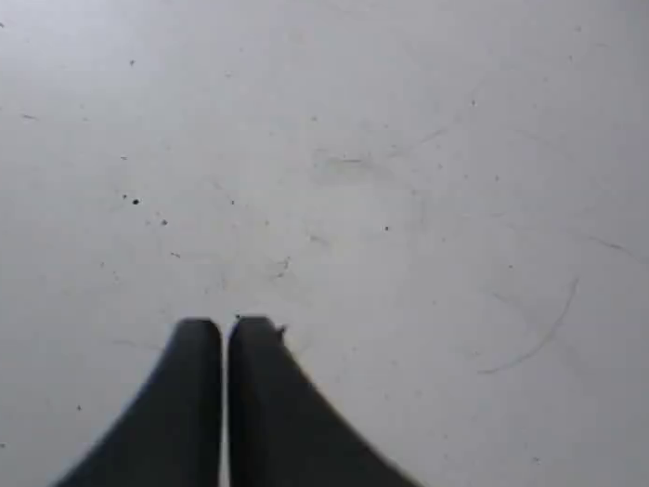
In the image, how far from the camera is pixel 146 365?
24.0cm

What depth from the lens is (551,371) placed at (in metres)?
0.29

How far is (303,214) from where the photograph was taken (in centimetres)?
26.7

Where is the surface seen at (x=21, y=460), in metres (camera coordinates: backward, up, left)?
(-0.223, -0.059, 0.082)

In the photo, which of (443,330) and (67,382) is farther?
(443,330)

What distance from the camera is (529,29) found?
313 mm

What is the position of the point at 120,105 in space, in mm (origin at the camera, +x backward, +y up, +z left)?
(-251, 42, 63)

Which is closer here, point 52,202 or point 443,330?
point 52,202

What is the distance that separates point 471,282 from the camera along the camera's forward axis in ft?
0.93

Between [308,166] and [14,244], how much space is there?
96 mm

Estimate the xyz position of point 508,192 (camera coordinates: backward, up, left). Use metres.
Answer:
(-0.296, 0.018, -0.062)

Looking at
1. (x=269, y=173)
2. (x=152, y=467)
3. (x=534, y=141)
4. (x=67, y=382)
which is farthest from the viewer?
(x=534, y=141)

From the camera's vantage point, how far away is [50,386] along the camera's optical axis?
229mm

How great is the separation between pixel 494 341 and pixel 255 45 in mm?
123

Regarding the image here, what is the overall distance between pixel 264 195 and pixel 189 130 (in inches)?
1.23

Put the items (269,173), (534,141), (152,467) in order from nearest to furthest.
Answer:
(152,467) < (269,173) < (534,141)

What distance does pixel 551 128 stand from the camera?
30.7 cm

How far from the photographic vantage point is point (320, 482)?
0.250 feet

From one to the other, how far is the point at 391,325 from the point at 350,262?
2.3cm

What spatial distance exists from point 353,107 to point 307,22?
3.3cm

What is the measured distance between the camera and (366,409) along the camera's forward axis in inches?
10.33

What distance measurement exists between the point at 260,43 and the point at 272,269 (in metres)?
0.07

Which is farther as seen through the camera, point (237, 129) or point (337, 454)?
point (237, 129)
